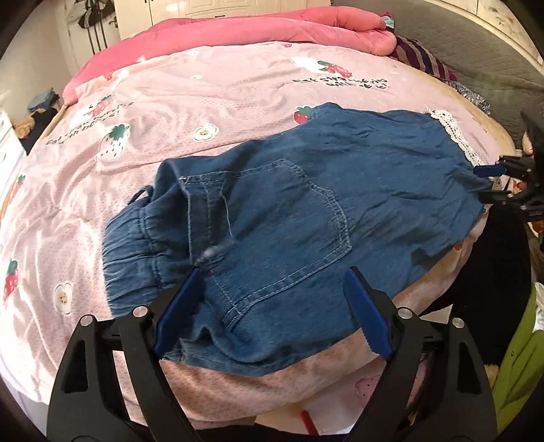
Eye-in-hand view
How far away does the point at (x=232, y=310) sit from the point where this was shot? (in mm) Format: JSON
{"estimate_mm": 110}
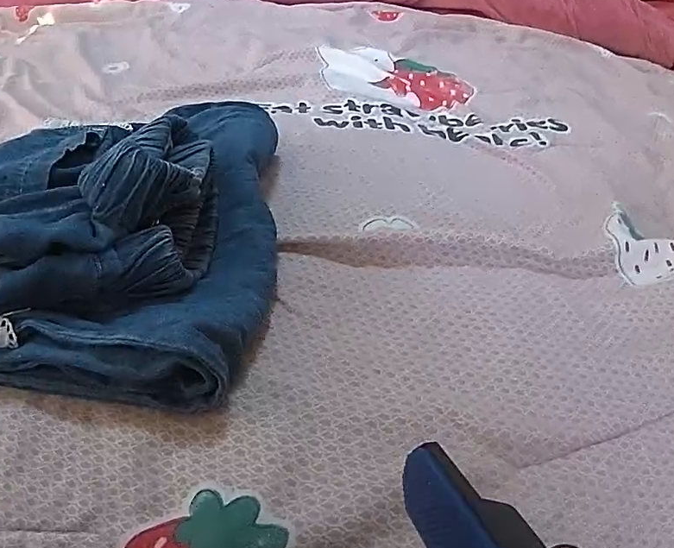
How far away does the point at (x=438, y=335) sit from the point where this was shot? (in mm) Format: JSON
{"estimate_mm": 219}
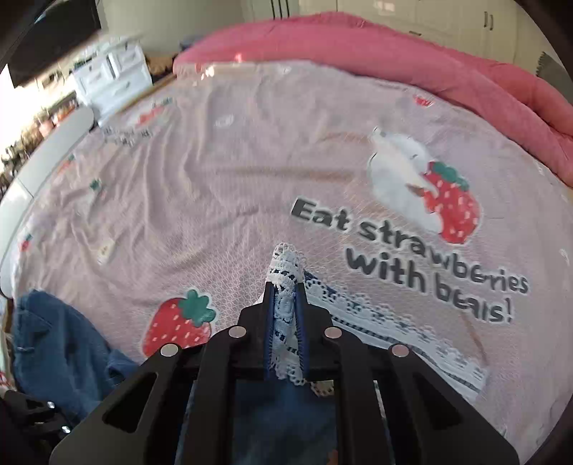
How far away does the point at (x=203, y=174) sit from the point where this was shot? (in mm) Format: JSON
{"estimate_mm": 238}
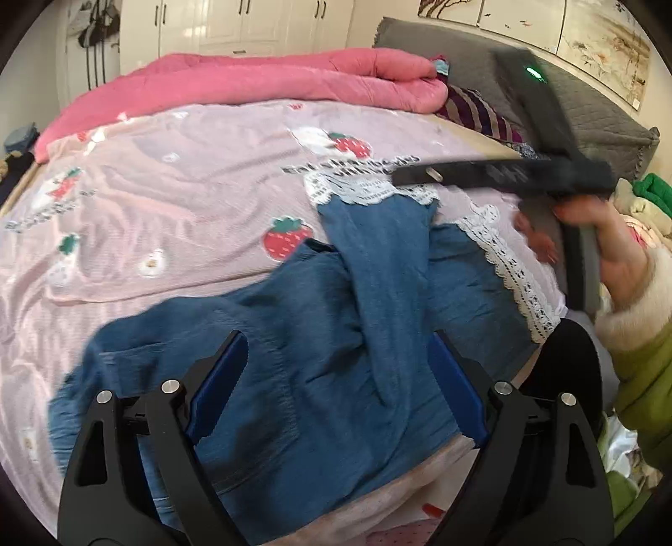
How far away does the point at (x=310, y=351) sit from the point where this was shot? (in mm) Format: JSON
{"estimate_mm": 181}
